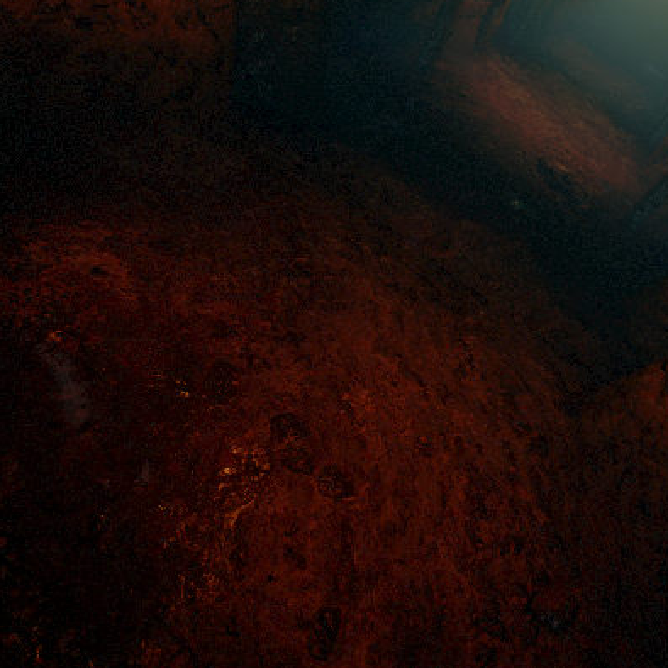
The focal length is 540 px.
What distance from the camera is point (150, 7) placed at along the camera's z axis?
4078 mm

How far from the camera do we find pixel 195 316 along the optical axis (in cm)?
363

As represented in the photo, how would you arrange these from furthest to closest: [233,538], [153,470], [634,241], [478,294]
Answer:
[634,241] → [478,294] → [153,470] → [233,538]

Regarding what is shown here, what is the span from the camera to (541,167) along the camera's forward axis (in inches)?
323

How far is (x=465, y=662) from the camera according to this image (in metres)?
2.74

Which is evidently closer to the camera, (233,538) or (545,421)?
(233,538)

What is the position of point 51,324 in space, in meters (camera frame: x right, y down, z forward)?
(-1.51, -0.05, 3.06)

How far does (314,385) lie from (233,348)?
57 centimetres

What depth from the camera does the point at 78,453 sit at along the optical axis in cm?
270

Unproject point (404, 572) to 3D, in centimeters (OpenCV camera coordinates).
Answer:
(38, 127, 285)

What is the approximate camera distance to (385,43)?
9283 millimetres

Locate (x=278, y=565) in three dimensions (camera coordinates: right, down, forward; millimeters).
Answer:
(-258, 1119, 2633)

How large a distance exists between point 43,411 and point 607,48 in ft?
81.6

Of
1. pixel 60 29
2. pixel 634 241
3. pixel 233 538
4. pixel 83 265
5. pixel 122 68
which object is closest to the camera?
pixel 233 538

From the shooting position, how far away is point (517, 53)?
1300cm

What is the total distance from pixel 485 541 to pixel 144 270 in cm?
274

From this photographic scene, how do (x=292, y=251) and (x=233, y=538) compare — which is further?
(x=292, y=251)

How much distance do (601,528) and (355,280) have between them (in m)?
2.63

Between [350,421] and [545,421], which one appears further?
[545,421]

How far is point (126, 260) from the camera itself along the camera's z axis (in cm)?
356

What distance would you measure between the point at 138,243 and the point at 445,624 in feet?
9.80

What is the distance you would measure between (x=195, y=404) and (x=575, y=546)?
2639 mm

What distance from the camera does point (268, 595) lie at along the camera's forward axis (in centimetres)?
254
